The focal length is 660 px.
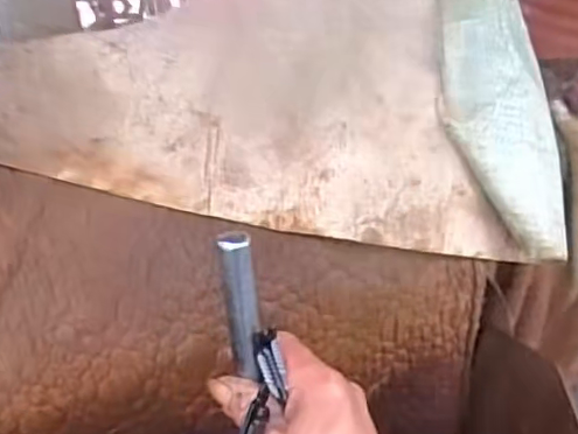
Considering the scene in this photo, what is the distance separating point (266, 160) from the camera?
0.463 meters

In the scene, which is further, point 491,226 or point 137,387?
point 491,226

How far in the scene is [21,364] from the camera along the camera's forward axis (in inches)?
16.67

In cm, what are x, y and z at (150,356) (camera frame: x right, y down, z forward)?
(-9.6, 9.6, 45.4)

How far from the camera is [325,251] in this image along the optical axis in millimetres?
481

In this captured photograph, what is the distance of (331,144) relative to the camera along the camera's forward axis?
0.483 meters

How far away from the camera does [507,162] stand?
491 mm

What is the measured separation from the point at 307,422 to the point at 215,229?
0.530 feet

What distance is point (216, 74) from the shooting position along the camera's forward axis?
0.474 metres

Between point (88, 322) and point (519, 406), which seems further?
point (519, 406)

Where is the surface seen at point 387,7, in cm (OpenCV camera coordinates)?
(7.8, -16.7, 52.3)

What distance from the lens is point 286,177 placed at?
46.7 cm

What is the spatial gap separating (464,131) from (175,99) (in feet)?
0.698

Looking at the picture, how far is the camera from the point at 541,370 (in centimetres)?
47.2

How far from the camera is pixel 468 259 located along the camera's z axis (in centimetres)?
52.3

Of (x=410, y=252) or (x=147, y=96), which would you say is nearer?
(x=147, y=96)

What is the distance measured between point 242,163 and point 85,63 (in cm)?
13.1

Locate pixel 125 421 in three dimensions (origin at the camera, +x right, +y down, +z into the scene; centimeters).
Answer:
(-12.0, 15.0, 48.3)

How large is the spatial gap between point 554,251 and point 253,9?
29.5 centimetres

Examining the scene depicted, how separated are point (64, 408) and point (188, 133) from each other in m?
0.206

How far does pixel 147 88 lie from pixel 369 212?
18.1 cm
